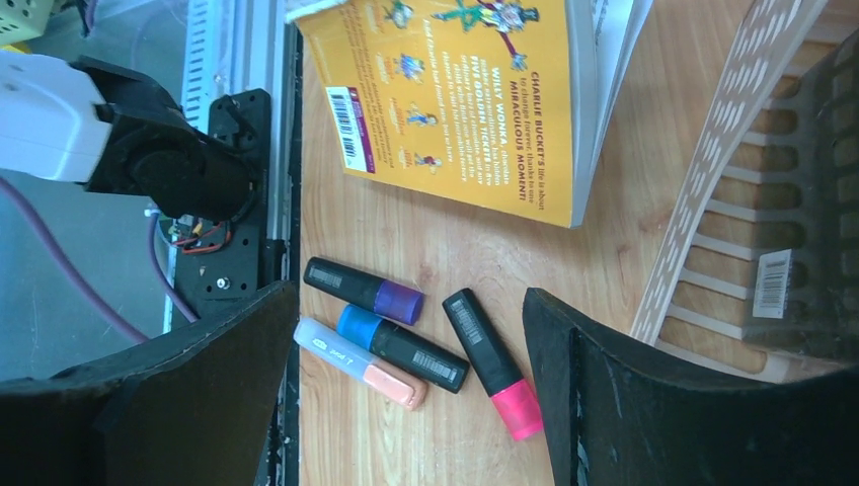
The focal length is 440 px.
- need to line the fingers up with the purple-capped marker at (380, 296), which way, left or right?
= left
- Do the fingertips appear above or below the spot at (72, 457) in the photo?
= above
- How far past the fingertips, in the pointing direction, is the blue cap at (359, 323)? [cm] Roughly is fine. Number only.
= 8
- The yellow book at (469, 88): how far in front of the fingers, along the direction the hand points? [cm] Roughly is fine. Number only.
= 12
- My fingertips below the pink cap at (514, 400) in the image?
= no
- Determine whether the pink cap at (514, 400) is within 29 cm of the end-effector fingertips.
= yes
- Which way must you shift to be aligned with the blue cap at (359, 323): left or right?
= left
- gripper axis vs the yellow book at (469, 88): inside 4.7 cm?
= yes
